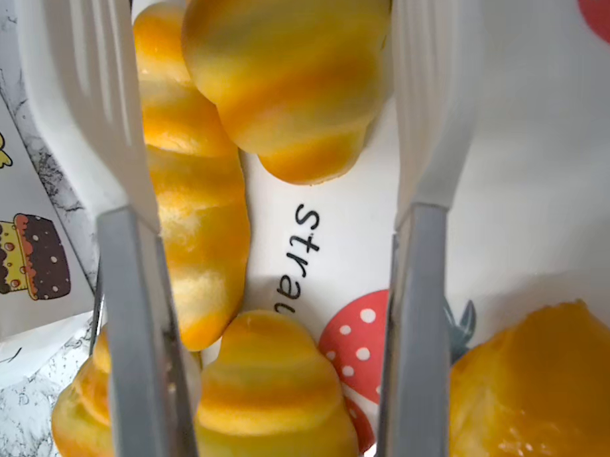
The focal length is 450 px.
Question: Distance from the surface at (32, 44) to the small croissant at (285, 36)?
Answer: 2.9 inches

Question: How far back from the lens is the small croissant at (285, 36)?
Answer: 5.0 inches

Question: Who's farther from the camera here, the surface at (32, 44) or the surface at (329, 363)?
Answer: the surface at (329, 363)

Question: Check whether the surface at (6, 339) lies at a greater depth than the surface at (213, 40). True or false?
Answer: true

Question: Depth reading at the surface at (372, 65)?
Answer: 5.4 inches

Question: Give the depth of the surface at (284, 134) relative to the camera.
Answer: 5.5 inches

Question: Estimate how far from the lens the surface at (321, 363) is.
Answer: 6.8 inches

